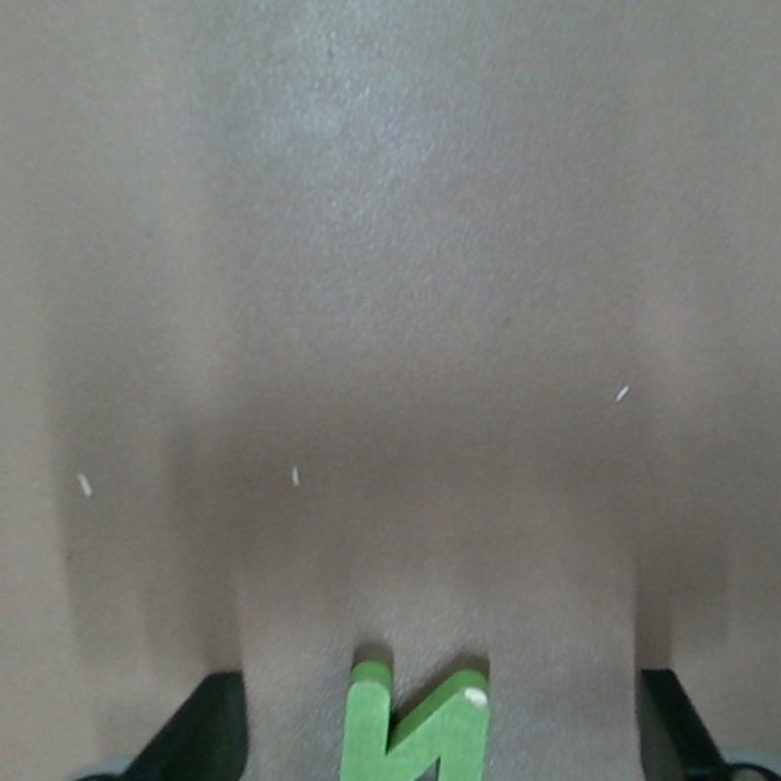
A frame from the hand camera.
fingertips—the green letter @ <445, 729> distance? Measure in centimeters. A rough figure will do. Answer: 2
